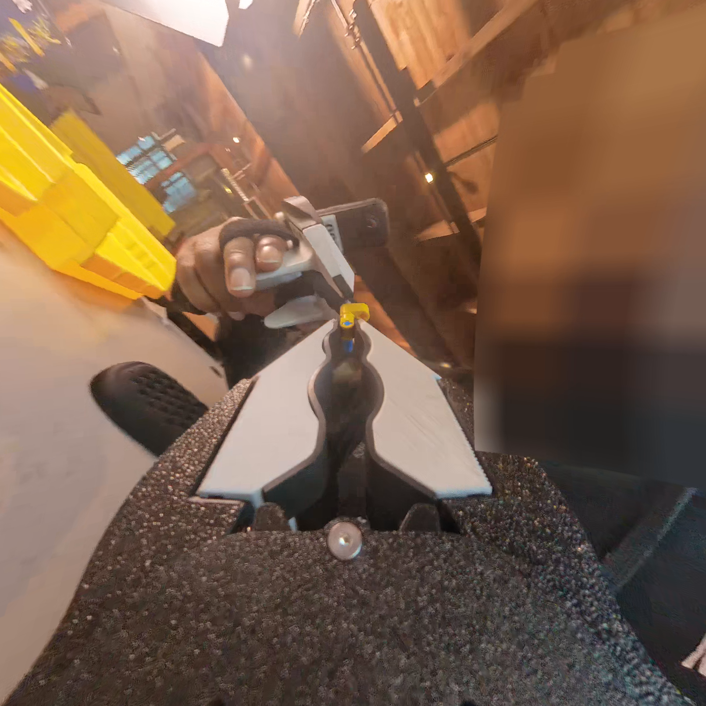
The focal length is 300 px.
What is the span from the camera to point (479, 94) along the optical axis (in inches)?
93.78

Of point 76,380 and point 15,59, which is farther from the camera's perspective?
point 15,59

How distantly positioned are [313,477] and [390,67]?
3.400 meters

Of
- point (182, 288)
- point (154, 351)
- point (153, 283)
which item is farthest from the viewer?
point (153, 283)

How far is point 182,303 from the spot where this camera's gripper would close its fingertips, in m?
0.191

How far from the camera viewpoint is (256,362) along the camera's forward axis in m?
0.339

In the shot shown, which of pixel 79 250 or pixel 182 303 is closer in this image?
pixel 182 303

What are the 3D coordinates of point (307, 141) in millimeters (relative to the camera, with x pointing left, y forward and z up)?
(558, 3609, 2578)

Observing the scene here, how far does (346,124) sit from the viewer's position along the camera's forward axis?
3304mm

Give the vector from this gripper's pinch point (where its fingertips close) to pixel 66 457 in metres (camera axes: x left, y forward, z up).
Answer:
(0.168, 0.021, -0.076)

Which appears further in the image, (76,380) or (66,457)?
(76,380)

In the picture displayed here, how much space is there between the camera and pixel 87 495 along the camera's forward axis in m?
0.167

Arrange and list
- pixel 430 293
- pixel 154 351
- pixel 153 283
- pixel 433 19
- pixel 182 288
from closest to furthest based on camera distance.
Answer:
pixel 182 288, pixel 154 351, pixel 153 283, pixel 433 19, pixel 430 293

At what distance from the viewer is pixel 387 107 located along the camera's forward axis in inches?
115.82

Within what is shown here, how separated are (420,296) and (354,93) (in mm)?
2499

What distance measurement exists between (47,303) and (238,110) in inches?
209.21

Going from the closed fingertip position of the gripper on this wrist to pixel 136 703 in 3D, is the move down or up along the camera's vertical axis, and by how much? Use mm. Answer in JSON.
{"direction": "down", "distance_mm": 58}

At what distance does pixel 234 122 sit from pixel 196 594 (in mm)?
6300

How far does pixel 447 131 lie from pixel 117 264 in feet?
10.878

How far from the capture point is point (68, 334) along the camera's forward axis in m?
0.276

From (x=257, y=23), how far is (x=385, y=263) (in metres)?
2.838

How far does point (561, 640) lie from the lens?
41 millimetres

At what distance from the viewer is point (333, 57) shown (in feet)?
9.517

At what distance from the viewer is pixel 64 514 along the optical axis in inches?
5.85

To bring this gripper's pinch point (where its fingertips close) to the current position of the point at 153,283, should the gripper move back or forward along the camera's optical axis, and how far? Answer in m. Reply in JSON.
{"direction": "forward", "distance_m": 0.348}

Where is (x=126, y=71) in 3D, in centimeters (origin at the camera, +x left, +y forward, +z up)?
(259.6, 339.8, 322.9)

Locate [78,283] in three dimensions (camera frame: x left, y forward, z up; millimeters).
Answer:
(359, 388, 91)
